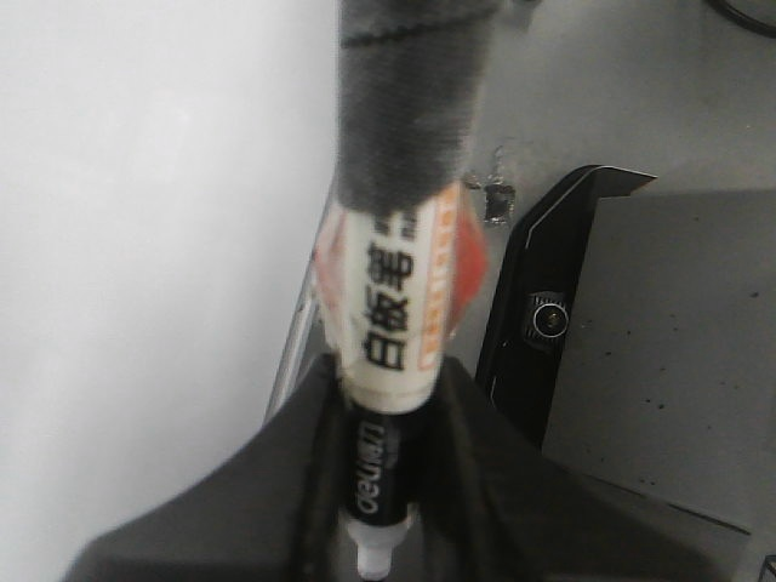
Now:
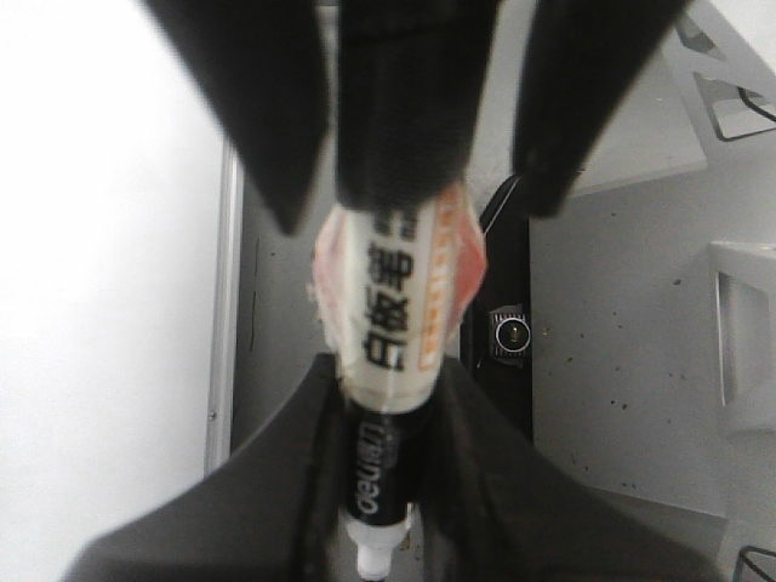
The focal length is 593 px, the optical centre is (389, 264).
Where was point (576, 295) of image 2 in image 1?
[629, 291]
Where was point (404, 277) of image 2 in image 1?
moved
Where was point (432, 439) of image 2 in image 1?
on the gripper
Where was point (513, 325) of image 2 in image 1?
[553, 311]
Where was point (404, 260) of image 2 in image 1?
moved
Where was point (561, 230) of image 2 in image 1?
[626, 226]
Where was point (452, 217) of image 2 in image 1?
moved
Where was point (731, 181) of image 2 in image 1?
out of view
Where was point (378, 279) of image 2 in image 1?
moved
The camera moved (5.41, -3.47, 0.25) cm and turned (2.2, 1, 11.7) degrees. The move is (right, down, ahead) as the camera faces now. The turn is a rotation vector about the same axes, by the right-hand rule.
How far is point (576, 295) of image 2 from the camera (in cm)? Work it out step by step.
Match in image 1: (629, 291)
Lens distortion: small
Without the rotation = (629, 291) rotated by (-2.2, -1, -11.7) degrees = (620, 265)
Disparity in x = 620 - 576 = 44 px
Pixels from centre = 620 - 389 = 231 px
Depth = (focal length · move right - pixels from centre · move ahead) / disparity = (593 · 5.41 - 231 · 0.25) / 44 = (3208.13 - 57.75) / 44 = 3150.38 / 44 = 71.6 cm
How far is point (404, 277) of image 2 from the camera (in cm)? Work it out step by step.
Match in image 1: it moved, so can't triangulate
Estimated depth ≈ 8.6 cm
